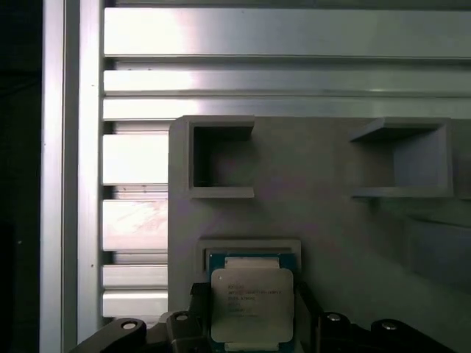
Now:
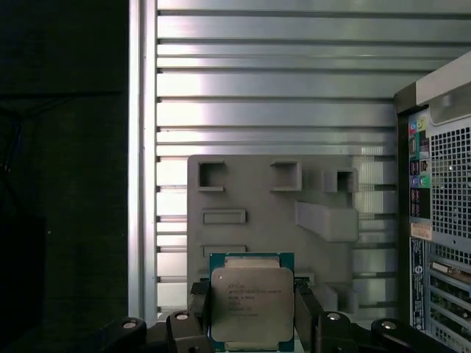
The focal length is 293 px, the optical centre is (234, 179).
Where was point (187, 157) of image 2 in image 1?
[168, 125]
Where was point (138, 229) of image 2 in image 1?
[63, 278]
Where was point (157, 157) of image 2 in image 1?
[104, 124]
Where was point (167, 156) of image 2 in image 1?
[126, 122]
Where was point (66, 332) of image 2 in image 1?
out of view
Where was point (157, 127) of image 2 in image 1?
[104, 61]
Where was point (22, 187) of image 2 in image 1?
out of view
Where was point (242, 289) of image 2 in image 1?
moved
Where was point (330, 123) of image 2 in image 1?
out of view
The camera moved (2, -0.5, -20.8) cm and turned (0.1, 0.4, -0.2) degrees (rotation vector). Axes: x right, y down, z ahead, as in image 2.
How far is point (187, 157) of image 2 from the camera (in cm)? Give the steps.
Match in image 1: (168, 125)
Lens distortion: small
Without the rotation = (168, 125) rotated by (-0.1, -0.4, 0.2) degrees = (166, 125)
Shift in y = 125 - 157 = -32 px
Pixels from centre = 125 - 179 = -54 px
Depth = (focal length · move down - pixels from centre · move ahead) / shift = (293 · (-0.5) - (-54) · (-20.8)) / (-32) = (-146.5 - 1123.2) / (-32) = -1269.7 / (-32) = 39.7 cm
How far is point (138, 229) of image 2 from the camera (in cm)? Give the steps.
Match in image 1: (63, 278)
Lens distortion: small
Without the rotation = (63, 278) rotated by (-0.1, -0.4, 0.2) degrees = (60, 278)
Shift in x = 60 - 138 = -78 px
Pixels from centre = 60 - 234 = -174 px
Depth = (focal length · move right - pixels from centre · move ahead) / shift = (293 · 2 - (-174) · (-20.8)) / (-78) = (586 - 3619.2) / (-78) = -3033.2 / (-78) = 38.9 cm
